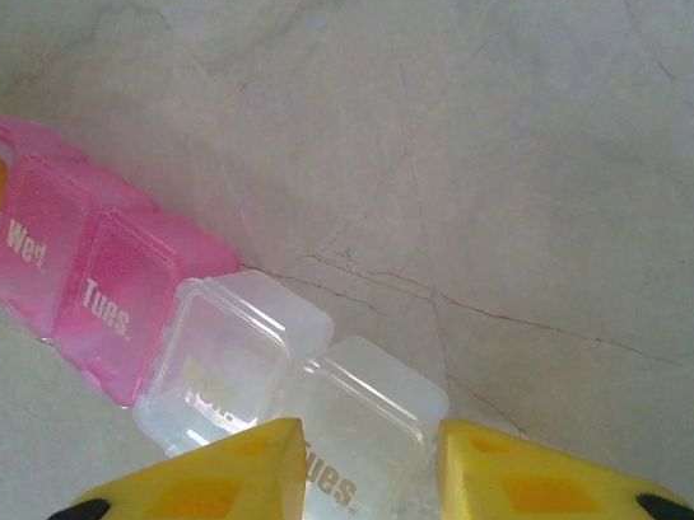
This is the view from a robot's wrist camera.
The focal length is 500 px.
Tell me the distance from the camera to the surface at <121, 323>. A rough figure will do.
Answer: About 4 in.
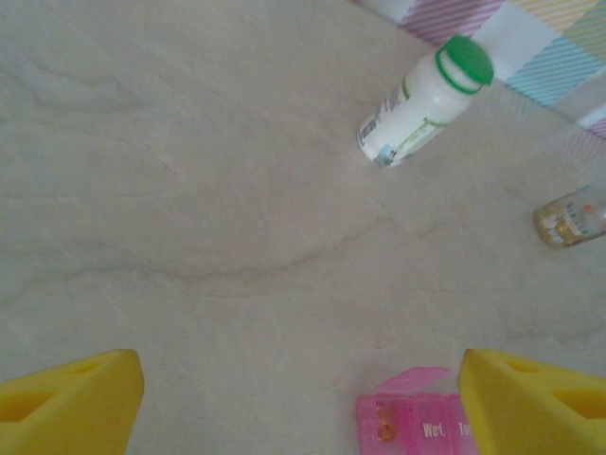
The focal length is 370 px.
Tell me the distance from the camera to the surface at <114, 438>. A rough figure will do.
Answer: About 3 in.
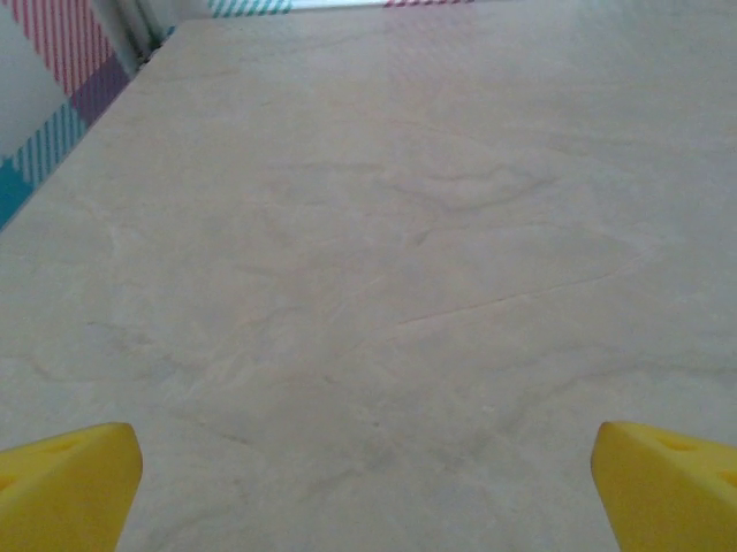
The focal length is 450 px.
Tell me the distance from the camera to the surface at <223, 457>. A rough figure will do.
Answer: About 7 in.
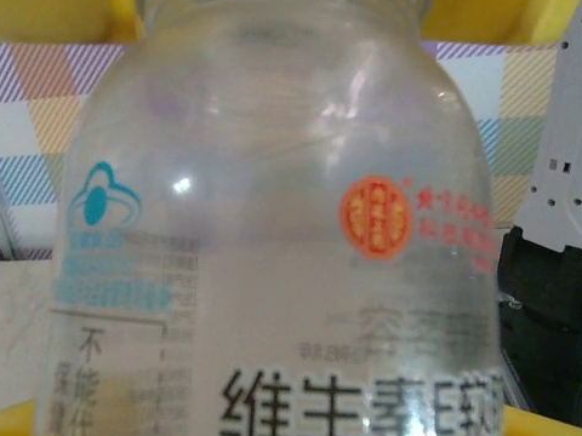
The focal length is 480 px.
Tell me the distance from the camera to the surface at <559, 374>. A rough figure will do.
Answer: About 17 in.
